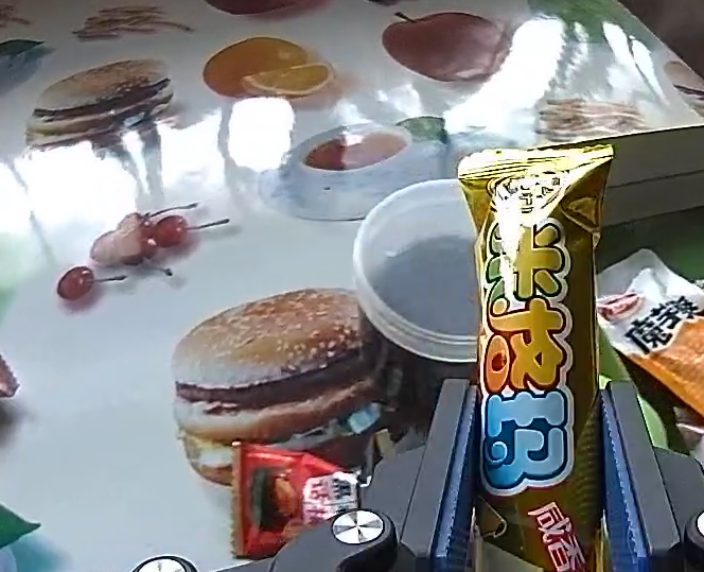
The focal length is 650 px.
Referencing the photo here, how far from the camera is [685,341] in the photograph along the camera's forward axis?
235mm

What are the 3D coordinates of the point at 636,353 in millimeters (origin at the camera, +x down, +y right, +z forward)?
(28, 111, 239)

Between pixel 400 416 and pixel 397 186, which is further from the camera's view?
pixel 397 186

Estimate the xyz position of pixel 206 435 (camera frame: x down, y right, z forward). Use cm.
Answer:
(5.5, -5.7, 23.8)

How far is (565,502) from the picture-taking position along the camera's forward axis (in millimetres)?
99

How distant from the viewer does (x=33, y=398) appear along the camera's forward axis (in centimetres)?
24.7

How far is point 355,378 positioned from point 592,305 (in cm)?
14.4

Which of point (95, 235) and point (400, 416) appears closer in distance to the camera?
point (400, 416)

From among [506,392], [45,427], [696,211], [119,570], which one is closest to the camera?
[506,392]

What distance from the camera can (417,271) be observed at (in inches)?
8.14

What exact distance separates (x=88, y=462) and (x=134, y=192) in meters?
0.14

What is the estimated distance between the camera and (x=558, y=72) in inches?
14.62

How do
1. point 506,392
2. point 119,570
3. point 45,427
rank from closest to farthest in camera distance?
point 506,392 → point 119,570 → point 45,427

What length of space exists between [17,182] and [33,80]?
3.84 inches

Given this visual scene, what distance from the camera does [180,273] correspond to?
0.931ft

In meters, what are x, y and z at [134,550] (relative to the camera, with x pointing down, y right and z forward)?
(0.092, -0.082, 0.211)

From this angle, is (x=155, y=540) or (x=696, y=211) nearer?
(x=155, y=540)

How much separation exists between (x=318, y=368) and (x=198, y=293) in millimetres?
64

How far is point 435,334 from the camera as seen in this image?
19.3 centimetres

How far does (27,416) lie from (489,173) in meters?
0.21

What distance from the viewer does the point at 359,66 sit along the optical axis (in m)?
0.38

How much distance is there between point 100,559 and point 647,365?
8.63 inches

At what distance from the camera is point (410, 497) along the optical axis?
0.09 meters
